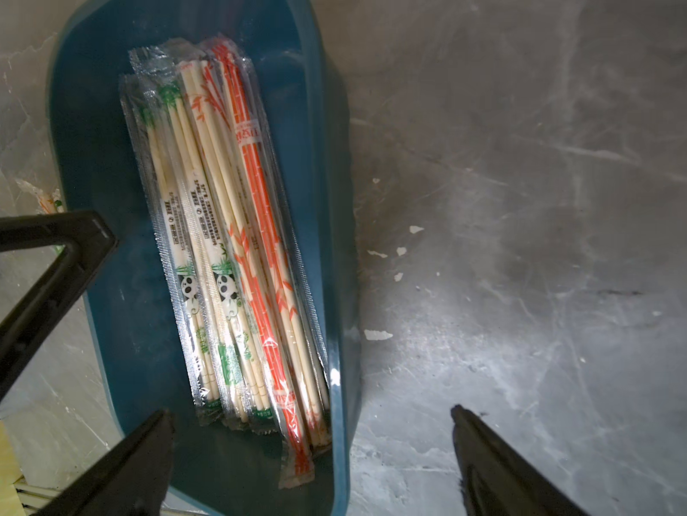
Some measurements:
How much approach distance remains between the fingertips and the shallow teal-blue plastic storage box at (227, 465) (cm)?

4.7

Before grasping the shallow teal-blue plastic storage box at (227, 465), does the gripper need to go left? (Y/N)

Y.

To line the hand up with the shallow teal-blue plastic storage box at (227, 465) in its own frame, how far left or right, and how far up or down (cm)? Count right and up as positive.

-4.9, -10.4

